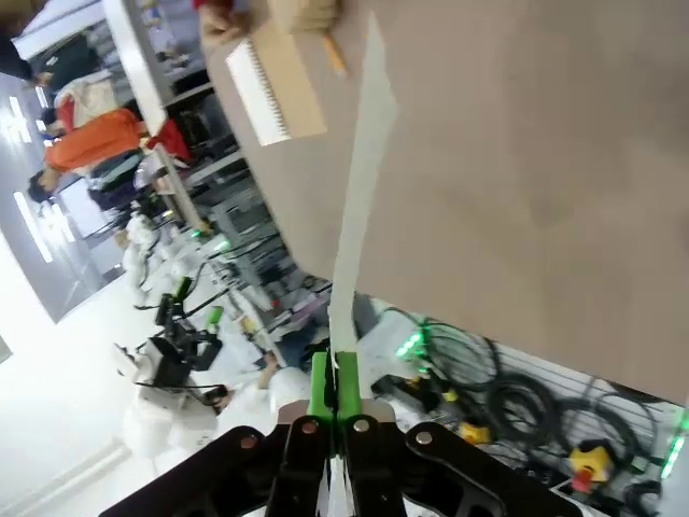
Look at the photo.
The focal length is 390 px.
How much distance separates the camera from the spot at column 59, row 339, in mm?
about 3466mm
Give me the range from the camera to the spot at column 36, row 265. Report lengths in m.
about 3.571m
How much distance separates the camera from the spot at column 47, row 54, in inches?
about 114.2in
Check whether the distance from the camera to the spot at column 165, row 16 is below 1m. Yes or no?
no
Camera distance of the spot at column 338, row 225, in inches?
about 28.5in
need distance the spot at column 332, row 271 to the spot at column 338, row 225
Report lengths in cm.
about 17.6cm
